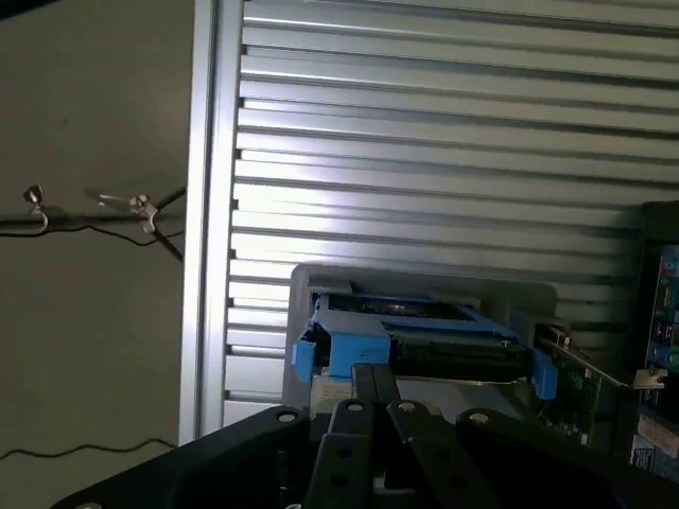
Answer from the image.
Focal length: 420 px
the spot at <203, 227>/the spot at <25, 69> closer to camera ... the spot at <203, 227>
the spot at <348, 230> distance from viewpoint ... 0.339 m
the spot at <572, 49> depth (from camera) ... 0.327 m
lens-to-spot at <121, 167> distance ... 1.171 m
